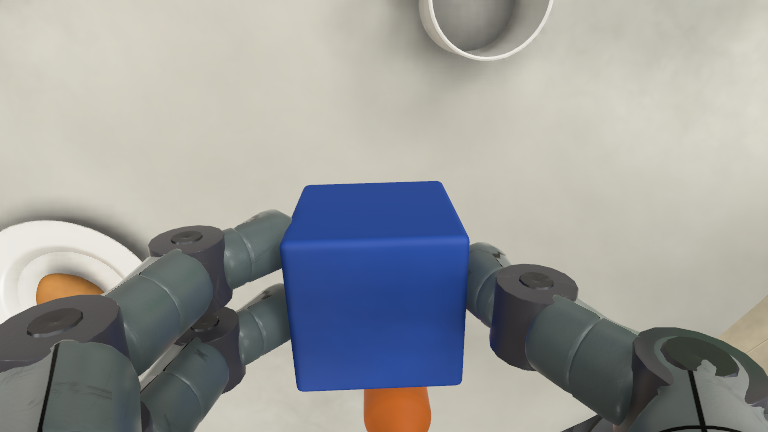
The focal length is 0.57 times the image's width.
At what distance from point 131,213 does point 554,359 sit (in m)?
0.519

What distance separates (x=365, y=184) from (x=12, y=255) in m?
0.542

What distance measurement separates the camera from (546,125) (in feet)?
1.580

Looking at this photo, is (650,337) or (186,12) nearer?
(650,337)

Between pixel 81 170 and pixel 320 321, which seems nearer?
pixel 320 321

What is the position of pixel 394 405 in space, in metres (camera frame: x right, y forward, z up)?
(0.010, 0.410, -0.175)

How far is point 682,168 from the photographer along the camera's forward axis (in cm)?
50.6

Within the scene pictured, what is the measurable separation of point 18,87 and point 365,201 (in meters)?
0.495

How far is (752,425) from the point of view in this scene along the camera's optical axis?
0.064 metres

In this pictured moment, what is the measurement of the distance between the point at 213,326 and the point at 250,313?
10mm

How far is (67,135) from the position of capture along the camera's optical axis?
465 mm

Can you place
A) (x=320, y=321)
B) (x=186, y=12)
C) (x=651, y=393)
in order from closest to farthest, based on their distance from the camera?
(x=651, y=393), (x=320, y=321), (x=186, y=12)

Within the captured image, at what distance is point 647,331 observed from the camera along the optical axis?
0.084 metres

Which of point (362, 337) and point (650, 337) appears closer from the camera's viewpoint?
point (650, 337)

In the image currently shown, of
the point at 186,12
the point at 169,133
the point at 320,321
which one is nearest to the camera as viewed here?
the point at 320,321

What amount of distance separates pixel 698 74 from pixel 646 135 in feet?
0.250

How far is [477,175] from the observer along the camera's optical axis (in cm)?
50.0

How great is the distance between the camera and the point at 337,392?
0.609 meters

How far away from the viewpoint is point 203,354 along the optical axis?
0.100 meters

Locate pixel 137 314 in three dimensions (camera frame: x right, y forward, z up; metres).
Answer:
(-0.043, 0.077, -0.017)

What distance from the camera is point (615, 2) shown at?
438 millimetres

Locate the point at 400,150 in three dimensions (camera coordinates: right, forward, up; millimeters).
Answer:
(18, 485, 71)

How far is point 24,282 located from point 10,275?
0.053 feet
